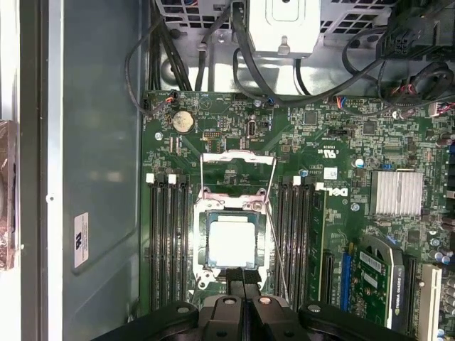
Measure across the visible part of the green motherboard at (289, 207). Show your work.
Physical size ≈ 30.7 cm
Edge pixels: (140, 202), (442, 214)
Size in pixels = √((442 − 140)² + (214 − 202)²) = 302 px
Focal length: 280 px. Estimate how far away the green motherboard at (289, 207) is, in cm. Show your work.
Distance from the camera = focal length × physical size ÷ size in pixels = 280 × 30.7 ÷ 302 = 28.5 cm
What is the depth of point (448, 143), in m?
0.272
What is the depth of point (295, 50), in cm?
19.2
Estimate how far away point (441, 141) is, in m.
0.276
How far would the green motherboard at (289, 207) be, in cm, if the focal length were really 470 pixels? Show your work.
Distance from the camera = focal length × physical size ÷ size in pixels = 470 × 30.7 ÷ 302 = 47.8 cm
